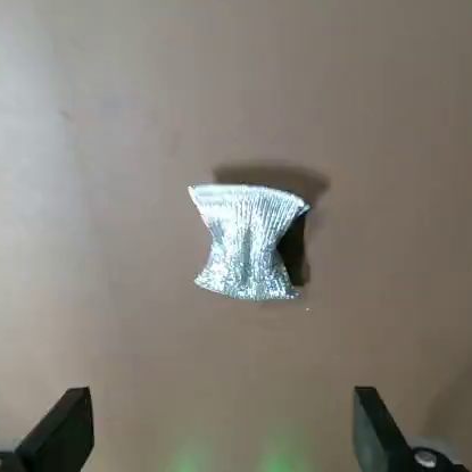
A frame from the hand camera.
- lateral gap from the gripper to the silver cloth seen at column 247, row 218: 5 millimetres right
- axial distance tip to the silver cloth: 189 millimetres
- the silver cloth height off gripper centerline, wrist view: 47 millimetres up
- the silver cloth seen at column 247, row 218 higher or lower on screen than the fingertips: higher
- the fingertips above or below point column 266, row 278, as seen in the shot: below
